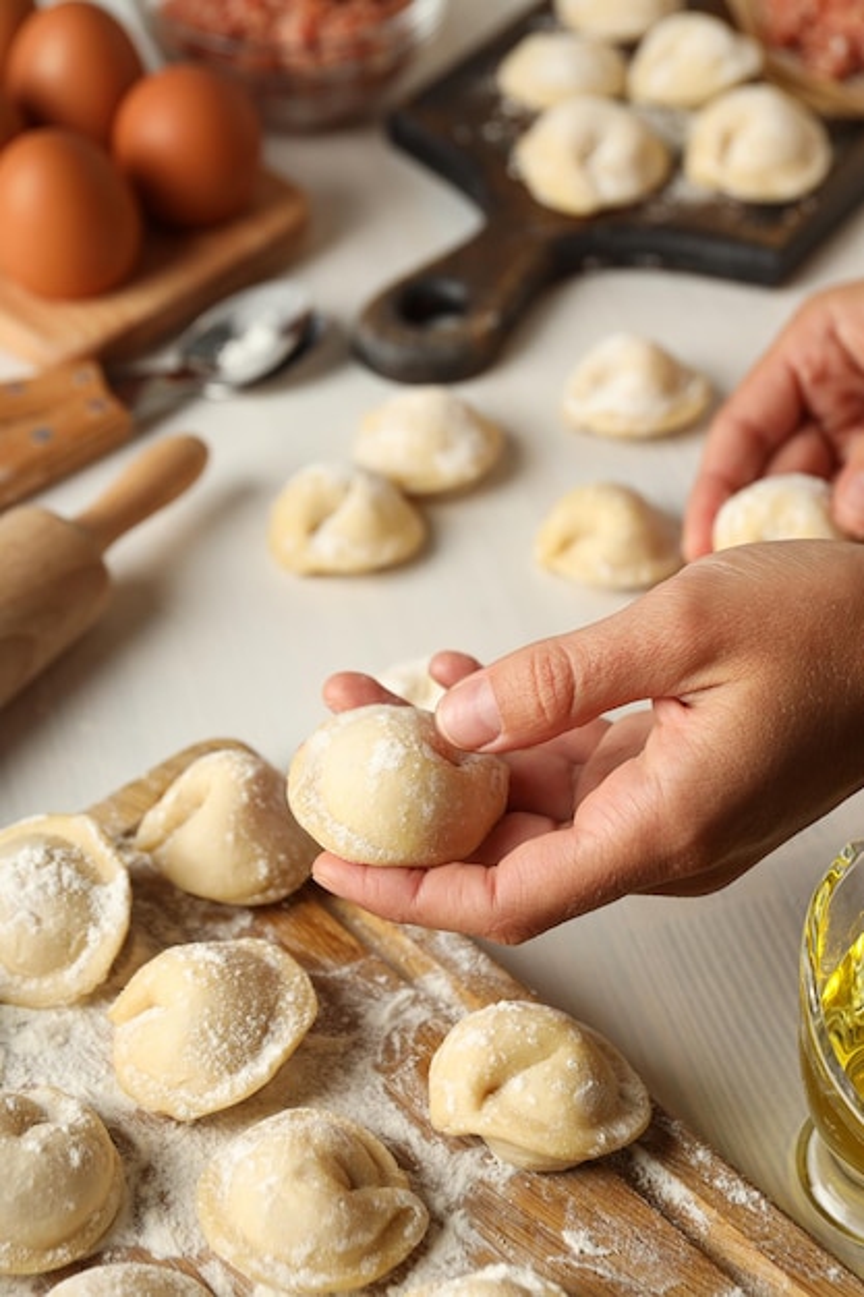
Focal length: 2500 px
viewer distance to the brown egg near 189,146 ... 29.7 in
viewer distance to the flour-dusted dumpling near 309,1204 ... 19.7 in
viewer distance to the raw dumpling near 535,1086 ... 20.4 in
